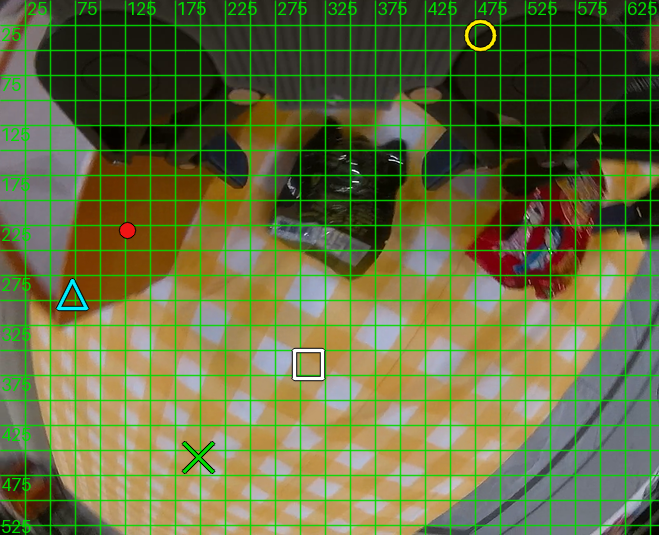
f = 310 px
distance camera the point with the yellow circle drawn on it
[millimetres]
approximately 39 millimeters
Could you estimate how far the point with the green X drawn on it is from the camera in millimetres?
approximately 251 millimeters
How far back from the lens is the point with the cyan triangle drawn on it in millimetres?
approximately 110 millimeters
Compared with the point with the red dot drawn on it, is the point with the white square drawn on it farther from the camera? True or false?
true
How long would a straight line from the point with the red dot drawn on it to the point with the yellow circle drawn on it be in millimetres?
approximately 167 millimeters
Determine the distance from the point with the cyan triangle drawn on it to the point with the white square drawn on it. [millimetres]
approximately 165 millimeters
